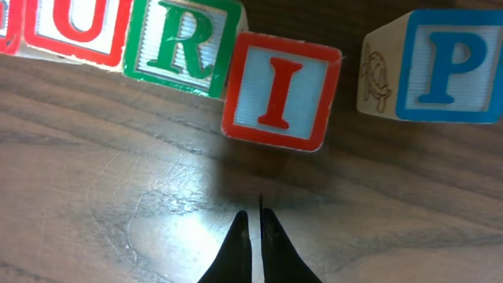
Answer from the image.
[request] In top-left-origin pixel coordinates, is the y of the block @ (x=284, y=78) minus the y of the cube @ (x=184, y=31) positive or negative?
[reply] Positive.
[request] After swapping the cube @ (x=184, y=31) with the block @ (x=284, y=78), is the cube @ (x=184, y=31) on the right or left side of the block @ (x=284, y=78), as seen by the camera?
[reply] Right.
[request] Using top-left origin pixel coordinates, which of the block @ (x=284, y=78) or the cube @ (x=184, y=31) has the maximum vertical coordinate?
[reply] The block.
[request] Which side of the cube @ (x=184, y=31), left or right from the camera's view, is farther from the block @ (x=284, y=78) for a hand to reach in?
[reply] Left.
